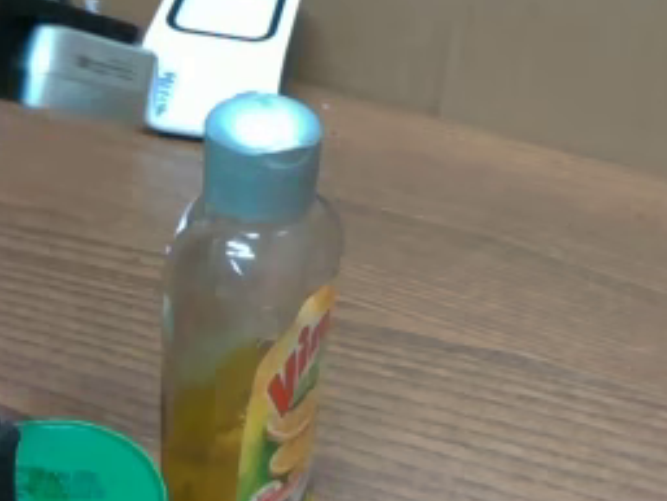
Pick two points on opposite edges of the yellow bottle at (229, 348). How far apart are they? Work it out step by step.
Physical size: about 4.2 cm
Endpoints: (167, 342), (319, 359)
Size in pixels = sqrt((319 - 167)^2 + (359 - 342)^2) = 153 px
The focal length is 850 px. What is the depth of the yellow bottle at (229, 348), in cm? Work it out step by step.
Distance from the camera = focal length * physical size / size in pixels = 850 * 4.2 / 153 = 23.3 cm
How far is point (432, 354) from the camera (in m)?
0.402
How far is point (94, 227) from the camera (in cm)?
44.9
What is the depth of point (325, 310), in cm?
24.1
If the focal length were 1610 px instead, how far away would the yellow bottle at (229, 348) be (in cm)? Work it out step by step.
Distance from the camera = focal length * physical size / size in pixels = 1610 * 4.2 / 153 = 44.2 cm
